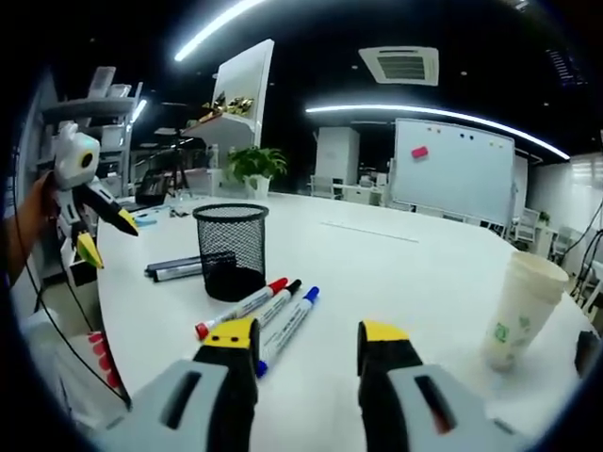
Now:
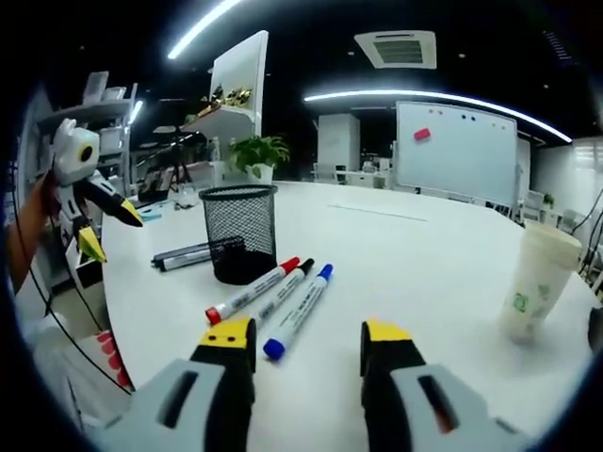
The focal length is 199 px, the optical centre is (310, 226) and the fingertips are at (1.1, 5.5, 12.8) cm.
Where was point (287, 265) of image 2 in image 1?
[275, 285]
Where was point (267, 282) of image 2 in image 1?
[254, 301]
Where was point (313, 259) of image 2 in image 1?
[300, 280]
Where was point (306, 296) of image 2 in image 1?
[291, 318]
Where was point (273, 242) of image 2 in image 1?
[263, 261]
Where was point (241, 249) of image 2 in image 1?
[232, 264]
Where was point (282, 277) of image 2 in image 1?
[269, 297]
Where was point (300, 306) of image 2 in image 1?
[284, 328]
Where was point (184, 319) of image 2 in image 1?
[174, 332]
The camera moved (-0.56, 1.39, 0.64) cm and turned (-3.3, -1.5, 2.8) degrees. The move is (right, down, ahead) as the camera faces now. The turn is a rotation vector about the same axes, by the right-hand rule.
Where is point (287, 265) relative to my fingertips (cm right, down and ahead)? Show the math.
Match in image 1: (275, 285)
Lens distortion: small
With the camera's turn undone = (275, 285) rotated by (3.3, 1.5, -2.8) degrees = (283, 274)
Disparity in y = 274 - 265 = 9 px, too small to triangulate
Estimated depth ≈ 22.6 cm
Right of the camera = (x - centre x) · depth / focal length = (287 - 310) · 22.6 / 199 = -2.6 cm
Down from the camera = (y - centre y) · depth / focal length = (265 - 226) · 22.6 / 199 = 4.4 cm
From the fingertips = (right, down, depth) - fingertips = (-2.6, 4.4, 22.6) - (1.1, 5.5, 12.8) = (-3.7, -1.1, 9.8) cm
Would closing now pinch that exact spot? no
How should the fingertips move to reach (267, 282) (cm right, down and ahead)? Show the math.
Match in image 1: (254, 301)
Lens distortion: small
With the camera's turn undone = (254, 301) rotated by (3.3, 1.5, -2.8) degrees = (264, 290)
Disparity in y = 290 - 282 = 8 px, too small to triangulate
Estimated depth ≈ 19.1 cm
Right of the camera ≈ -4.3 cm
Down from the camera ≈ 5.6 cm
From the fingertips = (right, down, depth) - fingertips = (-4.3, 5.6, 19.1) - (1.1, 5.5, 12.8) = (-5.4, 0.1, 6.3) cm
Would closing now pinch that exact spot? no
